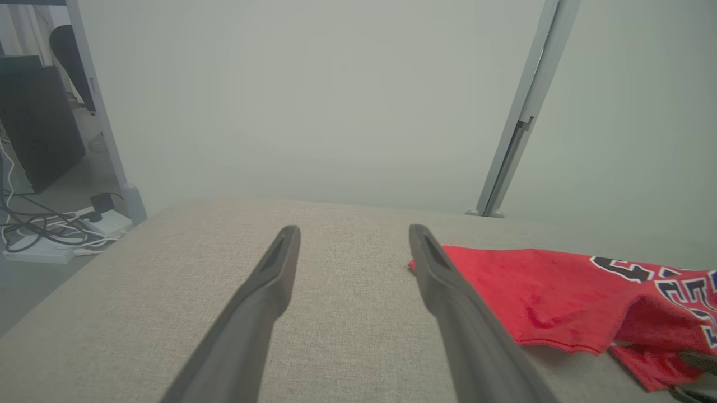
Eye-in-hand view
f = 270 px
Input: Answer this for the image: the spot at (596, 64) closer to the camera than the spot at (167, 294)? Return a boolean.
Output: False
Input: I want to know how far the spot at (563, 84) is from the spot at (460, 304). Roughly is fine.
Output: About 0.77 meters
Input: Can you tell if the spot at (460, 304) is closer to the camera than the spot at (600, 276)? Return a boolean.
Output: True
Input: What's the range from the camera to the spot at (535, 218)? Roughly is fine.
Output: About 0.79 meters
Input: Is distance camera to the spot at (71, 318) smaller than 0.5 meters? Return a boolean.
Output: True
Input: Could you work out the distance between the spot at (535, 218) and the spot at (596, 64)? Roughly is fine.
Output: About 0.40 meters
